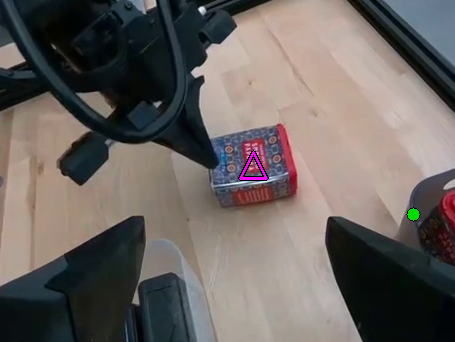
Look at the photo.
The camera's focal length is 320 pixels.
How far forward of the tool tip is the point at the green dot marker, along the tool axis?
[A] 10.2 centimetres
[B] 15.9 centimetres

[A]

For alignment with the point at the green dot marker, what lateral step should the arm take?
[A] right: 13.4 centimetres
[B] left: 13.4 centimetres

[A]

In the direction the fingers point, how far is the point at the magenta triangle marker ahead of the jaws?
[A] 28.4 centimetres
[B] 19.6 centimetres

[B]

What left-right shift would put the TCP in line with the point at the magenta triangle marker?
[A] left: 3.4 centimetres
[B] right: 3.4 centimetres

[B]

